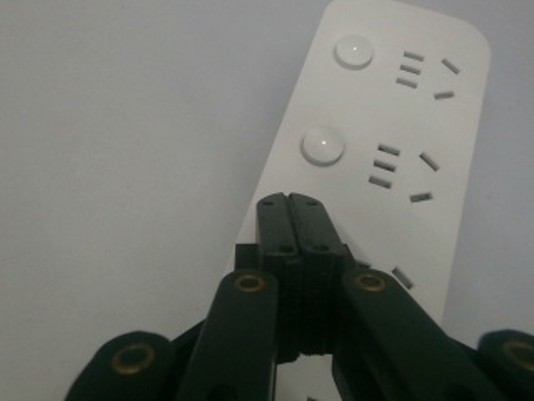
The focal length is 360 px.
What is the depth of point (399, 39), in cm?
14.2
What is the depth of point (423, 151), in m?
0.126
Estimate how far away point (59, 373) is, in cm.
13.3
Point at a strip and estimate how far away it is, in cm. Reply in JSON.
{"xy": [409, 107], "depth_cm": 13.2}
